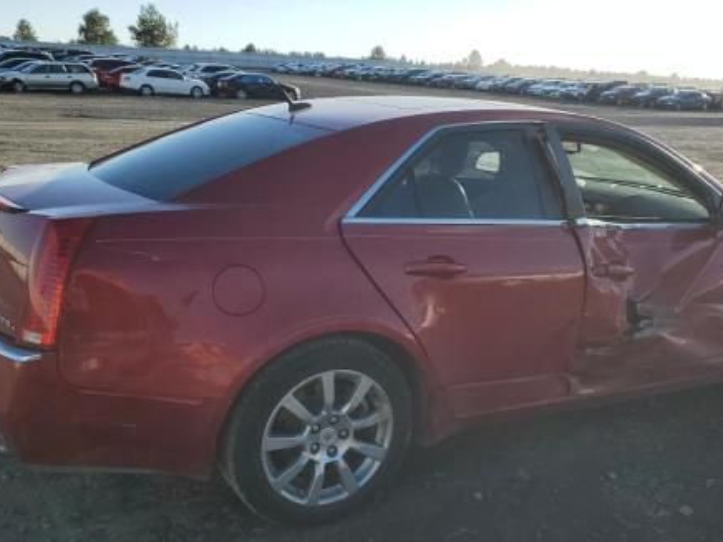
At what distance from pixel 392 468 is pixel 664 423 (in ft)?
5.88

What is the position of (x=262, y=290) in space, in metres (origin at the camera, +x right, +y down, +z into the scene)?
(-0.36, 0.07, 3.21)

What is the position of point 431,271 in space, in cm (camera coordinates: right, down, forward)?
(29, 0, 354)

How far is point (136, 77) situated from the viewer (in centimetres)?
4190

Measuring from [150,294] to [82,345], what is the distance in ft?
0.97

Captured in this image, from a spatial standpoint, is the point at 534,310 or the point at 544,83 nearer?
the point at 534,310

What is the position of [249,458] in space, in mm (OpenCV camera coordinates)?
(-428, 720, 3320)

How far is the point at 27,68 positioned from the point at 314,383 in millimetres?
39227

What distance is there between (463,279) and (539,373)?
2.17ft

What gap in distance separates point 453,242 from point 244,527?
1.46 metres

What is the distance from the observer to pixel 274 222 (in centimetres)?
331

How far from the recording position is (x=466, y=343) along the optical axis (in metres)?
3.68

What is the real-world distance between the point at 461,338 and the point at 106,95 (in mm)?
40161

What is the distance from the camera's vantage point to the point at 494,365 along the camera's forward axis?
379 centimetres

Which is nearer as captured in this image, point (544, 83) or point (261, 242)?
point (261, 242)

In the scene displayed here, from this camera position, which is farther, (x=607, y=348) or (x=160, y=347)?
(x=607, y=348)

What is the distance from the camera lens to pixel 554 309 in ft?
12.7

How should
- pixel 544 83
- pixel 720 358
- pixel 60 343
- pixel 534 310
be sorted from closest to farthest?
pixel 60 343
pixel 534 310
pixel 720 358
pixel 544 83

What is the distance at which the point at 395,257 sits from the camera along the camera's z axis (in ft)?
11.4

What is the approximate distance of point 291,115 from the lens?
412cm

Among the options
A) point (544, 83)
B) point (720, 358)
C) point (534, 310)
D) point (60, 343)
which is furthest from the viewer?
point (544, 83)

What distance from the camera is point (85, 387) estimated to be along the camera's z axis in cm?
311

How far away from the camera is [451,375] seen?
3679 mm
